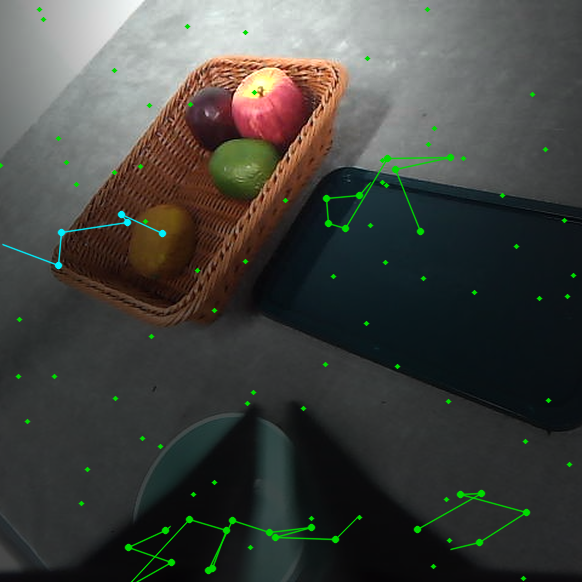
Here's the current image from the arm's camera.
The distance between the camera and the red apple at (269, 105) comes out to 48 centimetres.
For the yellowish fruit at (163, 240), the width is 6 centimetres.
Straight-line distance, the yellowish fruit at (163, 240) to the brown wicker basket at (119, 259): 9 centimetres.
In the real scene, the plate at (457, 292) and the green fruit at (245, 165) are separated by 21 centimetres, point to point.
